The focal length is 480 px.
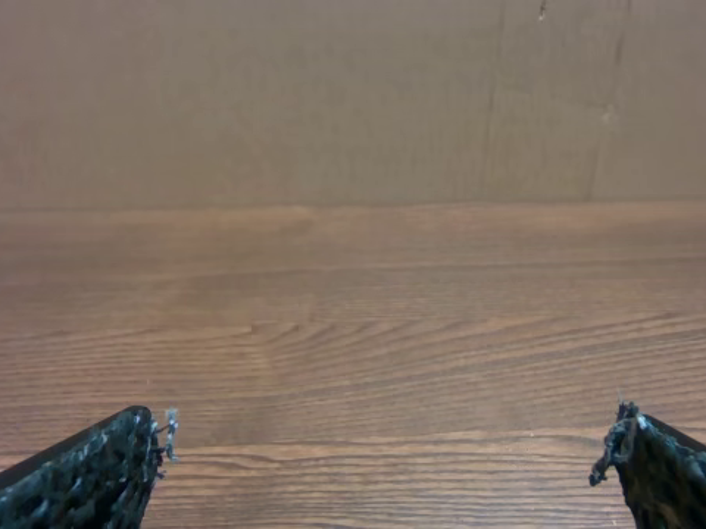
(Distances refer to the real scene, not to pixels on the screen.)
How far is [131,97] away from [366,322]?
400 mm

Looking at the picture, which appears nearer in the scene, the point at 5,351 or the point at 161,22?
the point at 5,351

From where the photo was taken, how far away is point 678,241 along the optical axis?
50.5 cm

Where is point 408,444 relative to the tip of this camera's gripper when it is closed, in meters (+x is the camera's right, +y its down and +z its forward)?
(0.027, 0.078, 0.199)

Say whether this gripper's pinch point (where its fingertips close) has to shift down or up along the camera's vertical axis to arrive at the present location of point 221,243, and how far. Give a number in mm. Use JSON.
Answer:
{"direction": "up", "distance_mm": 58}

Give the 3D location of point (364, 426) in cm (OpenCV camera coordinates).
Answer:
(0.8, 10.5, 30.9)

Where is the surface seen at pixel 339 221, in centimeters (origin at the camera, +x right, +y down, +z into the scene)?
(-1.6, -5.2, 58.0)

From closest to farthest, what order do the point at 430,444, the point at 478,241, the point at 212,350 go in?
the point at 430,444
the point at 212,350
the point at 478,241

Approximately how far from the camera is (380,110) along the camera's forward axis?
57.2 cm

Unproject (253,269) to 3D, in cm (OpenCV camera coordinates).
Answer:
(-9.8, 0.5, 48.9)

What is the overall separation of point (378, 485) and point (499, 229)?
35.7cm

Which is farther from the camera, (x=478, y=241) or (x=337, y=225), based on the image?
(x=337, y=225)

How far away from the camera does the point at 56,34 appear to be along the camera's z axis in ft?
1.80

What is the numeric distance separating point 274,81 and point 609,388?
0.47 m

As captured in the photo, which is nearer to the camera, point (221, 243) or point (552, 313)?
point (552, 313)

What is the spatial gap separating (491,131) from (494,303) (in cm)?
25.9

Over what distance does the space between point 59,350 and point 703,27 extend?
729 mm

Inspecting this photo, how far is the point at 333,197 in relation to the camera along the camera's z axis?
2.049 feet

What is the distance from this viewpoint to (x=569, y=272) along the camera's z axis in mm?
459

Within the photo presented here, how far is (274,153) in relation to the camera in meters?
0.60

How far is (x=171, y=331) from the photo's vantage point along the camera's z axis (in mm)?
407

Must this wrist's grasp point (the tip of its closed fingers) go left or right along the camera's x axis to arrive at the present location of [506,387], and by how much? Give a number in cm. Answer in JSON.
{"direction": "right", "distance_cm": 10.2}

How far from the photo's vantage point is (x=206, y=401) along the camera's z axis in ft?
1.10

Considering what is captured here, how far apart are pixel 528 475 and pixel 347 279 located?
0.811 feet

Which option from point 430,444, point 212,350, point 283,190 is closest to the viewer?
point 430,444

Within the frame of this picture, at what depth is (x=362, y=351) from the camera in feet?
1.22

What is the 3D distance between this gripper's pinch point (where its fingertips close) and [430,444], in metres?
0.22
